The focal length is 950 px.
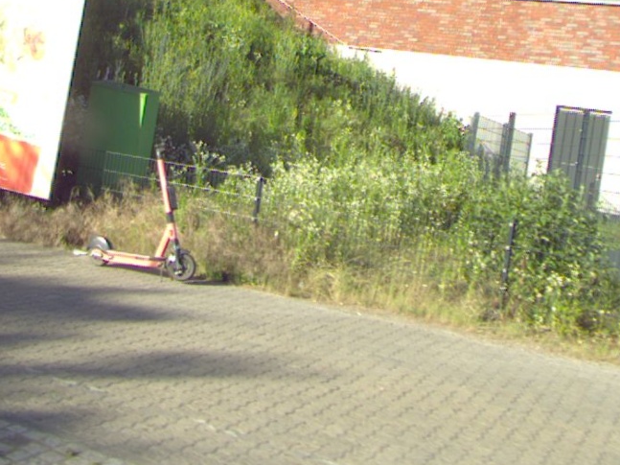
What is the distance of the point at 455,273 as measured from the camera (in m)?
9.06

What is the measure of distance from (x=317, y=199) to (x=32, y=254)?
3.26 meters

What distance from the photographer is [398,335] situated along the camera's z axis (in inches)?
299

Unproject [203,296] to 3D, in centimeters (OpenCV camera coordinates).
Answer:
(-91, 52, 804)

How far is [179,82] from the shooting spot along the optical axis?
595 inches

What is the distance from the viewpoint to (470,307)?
27.9ft

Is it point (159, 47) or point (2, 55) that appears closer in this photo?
point (2, 55)

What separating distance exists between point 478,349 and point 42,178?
5.18 m

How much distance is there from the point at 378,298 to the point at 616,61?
53.2ft

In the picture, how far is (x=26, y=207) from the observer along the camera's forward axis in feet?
34.1

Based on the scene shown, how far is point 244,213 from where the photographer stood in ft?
32.9

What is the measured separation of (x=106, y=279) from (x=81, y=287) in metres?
0.51

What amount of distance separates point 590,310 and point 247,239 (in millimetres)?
3087

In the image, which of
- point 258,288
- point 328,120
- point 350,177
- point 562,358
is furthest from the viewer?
point 328,120

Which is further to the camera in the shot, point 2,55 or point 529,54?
point 529,54

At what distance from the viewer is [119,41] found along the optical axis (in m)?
15.6

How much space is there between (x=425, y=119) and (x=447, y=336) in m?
12.2

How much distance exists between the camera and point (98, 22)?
17664 mm

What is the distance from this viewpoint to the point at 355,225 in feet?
32.7

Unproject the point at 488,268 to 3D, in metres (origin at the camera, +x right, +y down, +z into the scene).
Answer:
(1.58, 0.30, 8.94)

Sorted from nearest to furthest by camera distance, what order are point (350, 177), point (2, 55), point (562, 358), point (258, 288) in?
point (562, 358) < point (258, 288) < point (2, 55) < point (350, 177)

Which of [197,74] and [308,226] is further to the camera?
[197,74]

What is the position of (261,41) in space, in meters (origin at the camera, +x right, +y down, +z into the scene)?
(-0.96, -3.53, 17.99)
